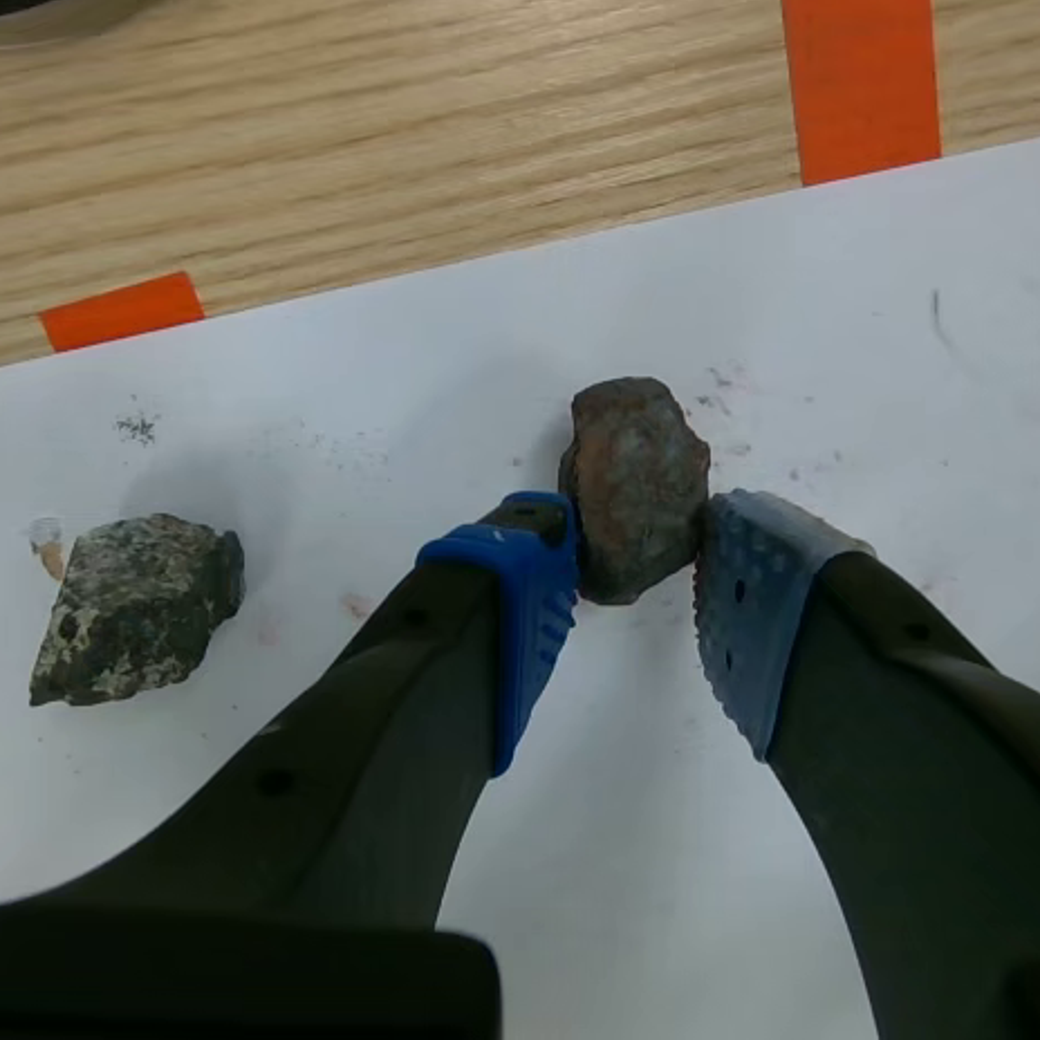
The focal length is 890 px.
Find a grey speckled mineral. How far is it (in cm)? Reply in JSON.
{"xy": [135, 606], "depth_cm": 10.2}
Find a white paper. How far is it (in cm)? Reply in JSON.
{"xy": [980, 413], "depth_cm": 13.1}
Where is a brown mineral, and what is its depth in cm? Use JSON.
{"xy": [637, 487], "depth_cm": 12.8}
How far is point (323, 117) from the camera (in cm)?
10.9
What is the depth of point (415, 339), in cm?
11.8
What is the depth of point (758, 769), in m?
0.144
